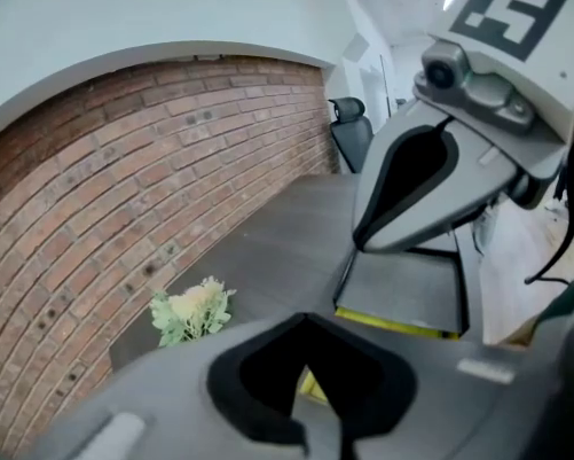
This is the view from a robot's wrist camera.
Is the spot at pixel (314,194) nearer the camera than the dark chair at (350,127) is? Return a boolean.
true
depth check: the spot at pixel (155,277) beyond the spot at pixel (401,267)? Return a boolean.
true
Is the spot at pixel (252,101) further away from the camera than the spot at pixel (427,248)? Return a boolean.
true
